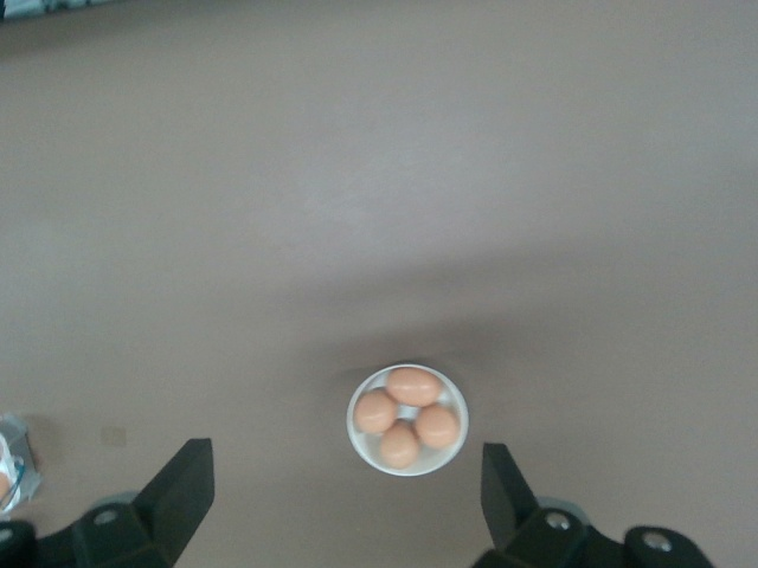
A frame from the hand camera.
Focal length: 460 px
(1) Suppose the robot's fingers can barely span the egg near column 415, row 387. Would they span the white bowl near column 430, row 460?
(A) yes
(B) no
Solution: B
(2) If the arm's fingers were set just wide enough for the egg near column 415, row 387, would they be too wide for the white bowl near column 430, row 460?
(A) yes
(B) no
Solution: B
